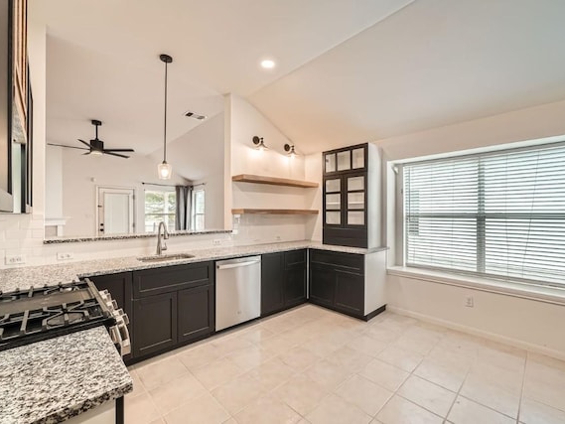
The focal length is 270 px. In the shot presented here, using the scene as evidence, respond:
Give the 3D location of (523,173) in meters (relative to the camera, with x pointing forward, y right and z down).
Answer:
(2.95, 2.65, -0.42)

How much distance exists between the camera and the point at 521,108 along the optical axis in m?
2.70

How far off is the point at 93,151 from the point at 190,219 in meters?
3.59

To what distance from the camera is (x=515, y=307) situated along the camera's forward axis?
9.15 ft

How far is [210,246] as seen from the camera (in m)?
3.63

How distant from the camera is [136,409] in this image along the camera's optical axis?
1.94 metres

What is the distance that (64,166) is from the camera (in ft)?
20.6

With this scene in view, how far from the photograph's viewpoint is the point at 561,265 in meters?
2.74

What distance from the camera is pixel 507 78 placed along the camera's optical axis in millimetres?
2437

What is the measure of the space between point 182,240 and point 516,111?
390 centimetres

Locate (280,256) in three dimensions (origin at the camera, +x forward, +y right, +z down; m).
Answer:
(3.68, -0.02, 0.60)

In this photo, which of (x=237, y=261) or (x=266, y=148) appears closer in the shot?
(x=237, y=261)

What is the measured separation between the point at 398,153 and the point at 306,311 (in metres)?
2.49

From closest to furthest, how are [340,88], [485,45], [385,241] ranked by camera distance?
[485,45], [340,88], [385,241]

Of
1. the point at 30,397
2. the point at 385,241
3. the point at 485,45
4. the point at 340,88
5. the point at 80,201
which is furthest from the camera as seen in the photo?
the point at 80,201

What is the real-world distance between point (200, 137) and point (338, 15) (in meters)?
3.97

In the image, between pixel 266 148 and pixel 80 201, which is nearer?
pixel 266 148

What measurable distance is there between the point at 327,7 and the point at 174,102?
102 inches

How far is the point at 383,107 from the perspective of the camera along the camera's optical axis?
3.25 meters

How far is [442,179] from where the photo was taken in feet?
11.7

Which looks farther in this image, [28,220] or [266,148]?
[266,148]

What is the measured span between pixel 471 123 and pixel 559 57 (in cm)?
91

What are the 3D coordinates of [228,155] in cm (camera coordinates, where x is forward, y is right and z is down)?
(384, -75, -79)
